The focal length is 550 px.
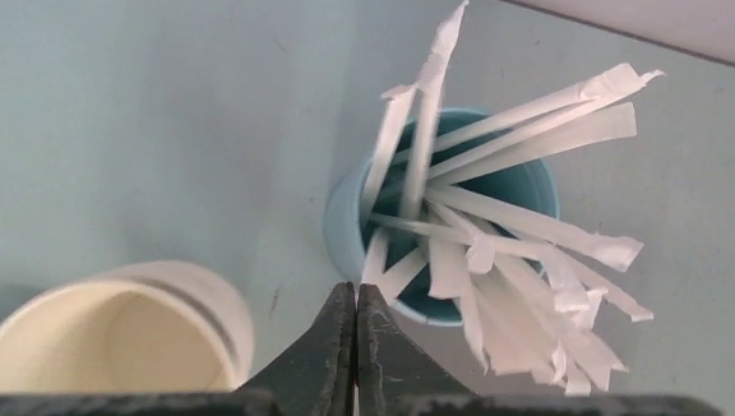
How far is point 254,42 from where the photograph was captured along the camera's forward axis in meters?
0.410

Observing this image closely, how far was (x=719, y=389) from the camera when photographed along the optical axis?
0.453 m

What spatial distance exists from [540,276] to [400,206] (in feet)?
0.322

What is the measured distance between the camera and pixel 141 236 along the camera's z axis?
1.267 feet

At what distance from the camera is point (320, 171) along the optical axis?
0.412 metres

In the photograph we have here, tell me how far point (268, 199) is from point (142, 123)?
10.5cm

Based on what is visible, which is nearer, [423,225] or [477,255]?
[477,255]

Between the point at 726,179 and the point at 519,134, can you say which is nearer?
the point at 519,134

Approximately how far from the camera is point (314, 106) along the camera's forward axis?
0.414 metres

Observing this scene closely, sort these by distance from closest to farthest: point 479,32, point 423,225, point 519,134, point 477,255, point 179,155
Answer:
point 477,255, point 519,134, point 423,225, point 179,155, point 479,32

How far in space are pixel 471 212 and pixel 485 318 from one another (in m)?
0.068

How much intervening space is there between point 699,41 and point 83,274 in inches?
20.15

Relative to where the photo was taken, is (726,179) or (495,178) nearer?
(495,178)

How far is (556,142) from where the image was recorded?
24.8 cm

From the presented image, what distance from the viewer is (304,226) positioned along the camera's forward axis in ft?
1.332

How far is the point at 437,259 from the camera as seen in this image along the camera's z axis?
0.264 meters

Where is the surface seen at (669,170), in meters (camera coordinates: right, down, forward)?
(0.252, -0.031, 0.460)

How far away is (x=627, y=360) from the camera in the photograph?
44.1cm

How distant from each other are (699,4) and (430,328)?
31.0cm

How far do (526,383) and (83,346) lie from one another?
31.8cm

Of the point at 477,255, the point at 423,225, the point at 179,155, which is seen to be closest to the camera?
the point at 477,255

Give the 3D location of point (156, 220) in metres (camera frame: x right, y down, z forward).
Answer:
(-0.151, 0.009, 0.389)

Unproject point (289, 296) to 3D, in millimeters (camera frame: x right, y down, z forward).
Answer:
(-58, 65, 400)
